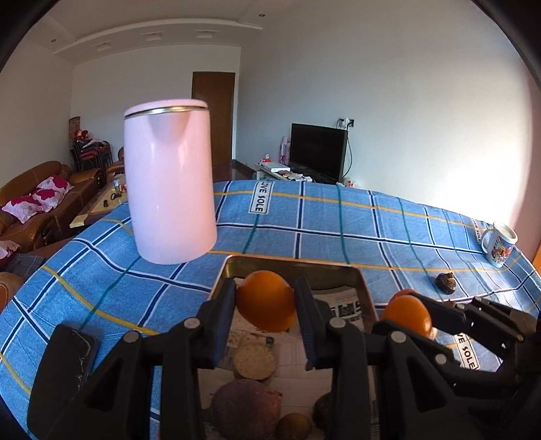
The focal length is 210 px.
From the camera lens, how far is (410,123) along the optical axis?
1004 mm

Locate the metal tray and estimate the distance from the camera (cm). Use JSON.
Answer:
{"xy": [291, 262], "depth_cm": 22.0}

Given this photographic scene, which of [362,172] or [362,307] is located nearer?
[362,307]

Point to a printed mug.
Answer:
[500,245]

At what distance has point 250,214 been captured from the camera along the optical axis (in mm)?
382

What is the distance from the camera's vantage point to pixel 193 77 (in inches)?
119.46

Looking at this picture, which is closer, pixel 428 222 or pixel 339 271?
pixel 339 271

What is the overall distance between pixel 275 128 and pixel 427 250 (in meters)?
2.749

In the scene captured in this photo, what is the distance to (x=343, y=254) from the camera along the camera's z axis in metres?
0.313

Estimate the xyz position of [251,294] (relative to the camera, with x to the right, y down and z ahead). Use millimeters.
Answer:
(-7, 35, 111)

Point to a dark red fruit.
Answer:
[246,402]

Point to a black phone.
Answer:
(72, 355)

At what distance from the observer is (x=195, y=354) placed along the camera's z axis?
6.3 centimetres

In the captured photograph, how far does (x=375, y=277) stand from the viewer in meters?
0.264

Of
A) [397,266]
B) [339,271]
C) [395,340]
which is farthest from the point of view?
[397,266]

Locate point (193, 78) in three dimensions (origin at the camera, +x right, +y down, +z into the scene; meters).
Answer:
(-1.388, -2.994, 3.064)

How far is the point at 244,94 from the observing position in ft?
10.945

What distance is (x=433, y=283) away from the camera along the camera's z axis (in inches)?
9.73

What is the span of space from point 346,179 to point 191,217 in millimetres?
1634

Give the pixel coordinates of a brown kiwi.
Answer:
(293, 426)

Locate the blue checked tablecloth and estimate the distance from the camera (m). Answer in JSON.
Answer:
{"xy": [304, 220], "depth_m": 0.373}

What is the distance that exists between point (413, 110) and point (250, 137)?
290.7 cm

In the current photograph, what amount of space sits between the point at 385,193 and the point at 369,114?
64.2 cm
